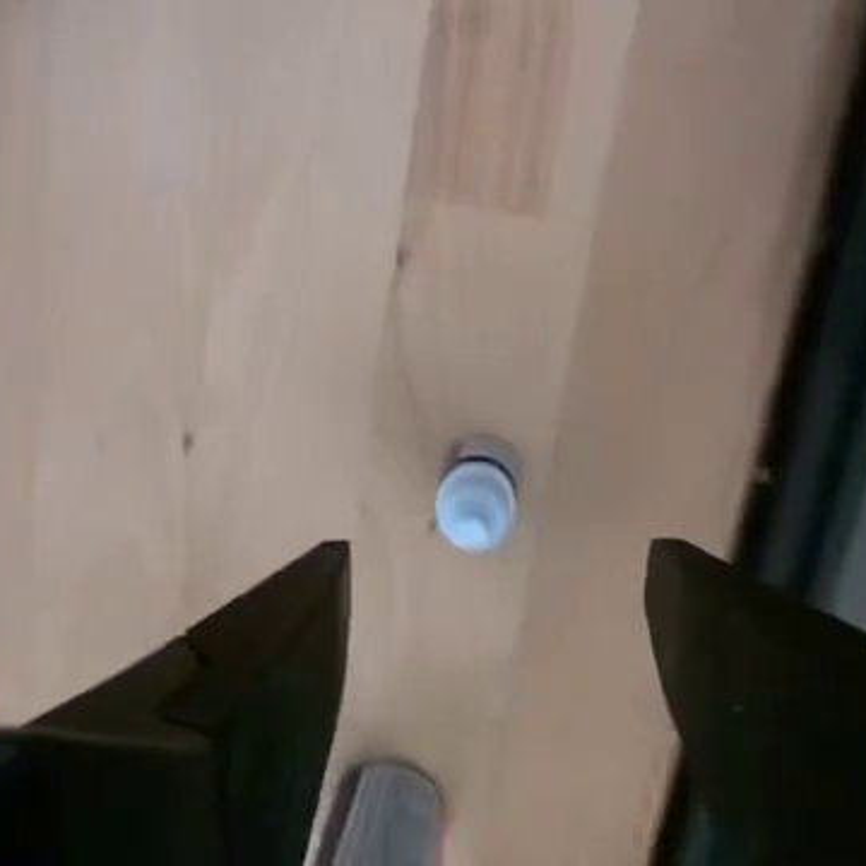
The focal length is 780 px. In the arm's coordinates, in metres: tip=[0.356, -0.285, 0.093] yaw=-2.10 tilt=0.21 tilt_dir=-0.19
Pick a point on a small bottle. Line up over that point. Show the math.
Small bottle: pixel (475, 501)
Going straight down, the gripper lands at: (471, 483)
Gap right in the picture: about 0.001 m
Gap up in the picture: about -0.003 m
Picture right, in the arm's axes = (cos(yaw), sin(yaw)) = (cos(-2.10), sin(-2.10)) = (-0.505, -0.863)
Picture up, in the arm's axes = (-sin(yaw), cos(yaw)) = (0.863, -0.505)
Move = gap right * picture right + gap up * picture up = 0.001 * (-0.505, -0.863) + (-0.003) * (0.863, -0.505) = (-0.003, 0.001) m
Target = tip + move = (0.356, -0.285) + (-0.003, 0.001) = (0.353, -0.284) m
Length of the move = sqrt((-0.003)^2 + 0.001^2) = 0.003 m
Lined up already (within 0.02 m)? 0.003 < 0.02, so yes
